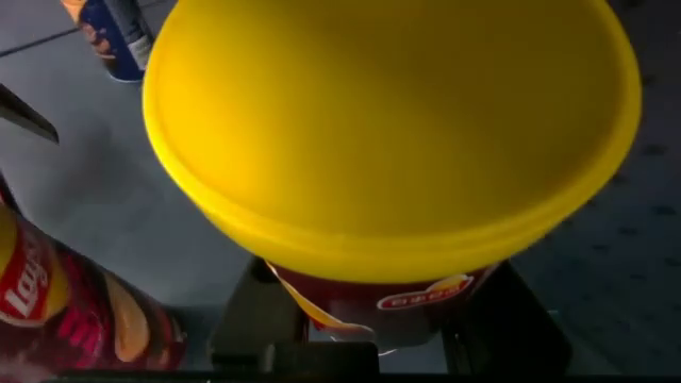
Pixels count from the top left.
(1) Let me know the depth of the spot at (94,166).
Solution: Roughly 33.8cm.
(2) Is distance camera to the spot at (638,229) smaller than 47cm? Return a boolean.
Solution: True
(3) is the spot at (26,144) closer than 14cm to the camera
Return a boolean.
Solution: False
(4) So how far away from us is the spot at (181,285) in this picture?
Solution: Roughly 27.6cm.
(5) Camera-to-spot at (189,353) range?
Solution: Roughly 24.8cm.
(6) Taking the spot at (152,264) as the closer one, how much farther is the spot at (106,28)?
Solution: Roughly 6.0cm.
